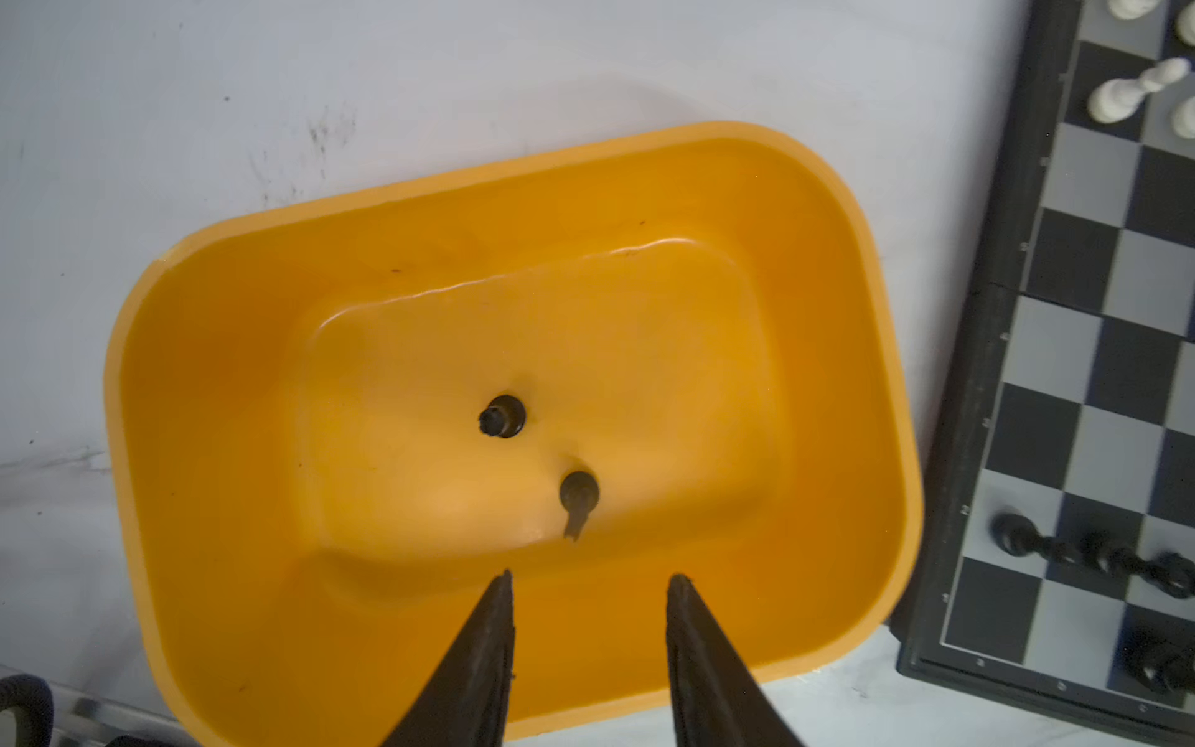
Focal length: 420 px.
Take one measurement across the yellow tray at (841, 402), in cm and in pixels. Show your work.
Physical span ≈ 24.3 cm
Opposite edges: (122, 527), (902, 371)
Span in pixels = √((902 − 122)² + (527 − 371)²) = 795 px
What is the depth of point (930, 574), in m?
0.175
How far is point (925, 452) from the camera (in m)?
0.196
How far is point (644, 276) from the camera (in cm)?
19.4
